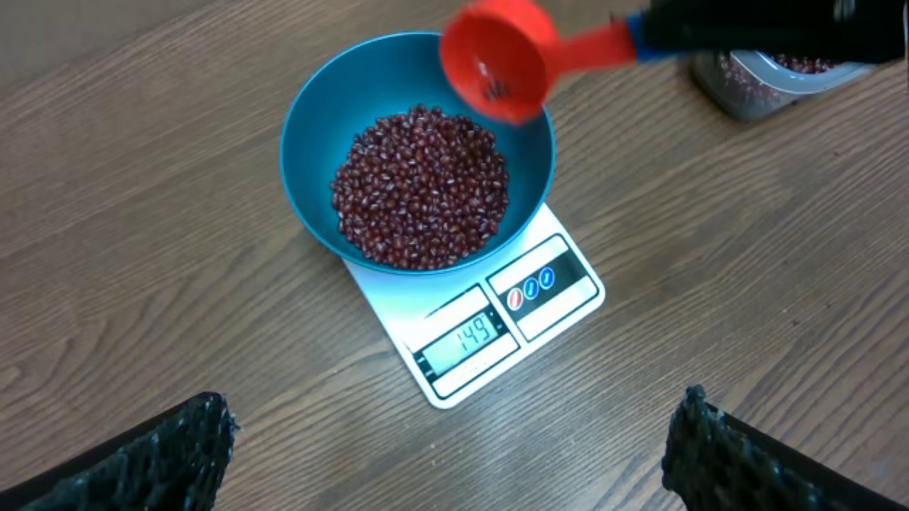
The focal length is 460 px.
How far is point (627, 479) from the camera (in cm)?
31.6
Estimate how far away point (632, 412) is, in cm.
33.0
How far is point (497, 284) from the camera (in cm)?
33.8
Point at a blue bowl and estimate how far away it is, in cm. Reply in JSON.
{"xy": [384, 77], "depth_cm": 32.8}
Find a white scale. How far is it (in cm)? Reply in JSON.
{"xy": [469, 318], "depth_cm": 33.2}
